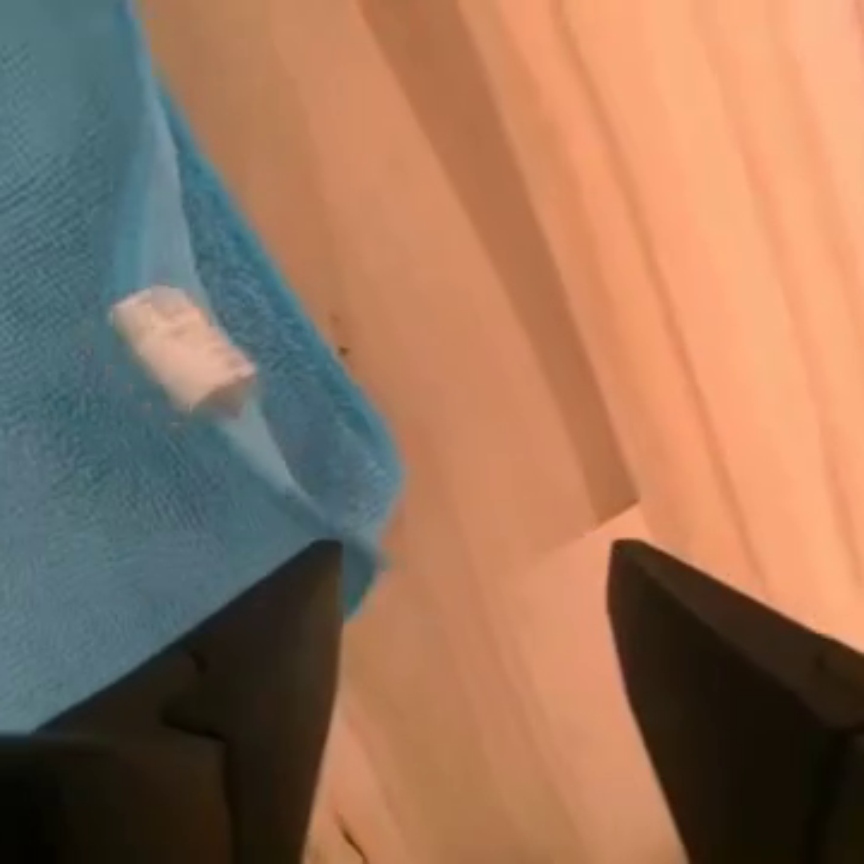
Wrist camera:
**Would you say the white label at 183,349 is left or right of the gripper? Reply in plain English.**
Easy: left.

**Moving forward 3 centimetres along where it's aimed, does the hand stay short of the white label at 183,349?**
yes

